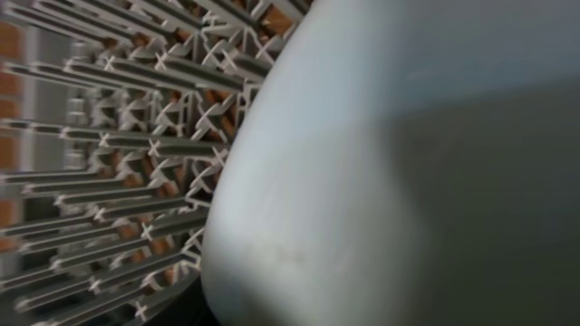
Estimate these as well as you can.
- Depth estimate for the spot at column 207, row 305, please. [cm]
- 6.2 centimeters
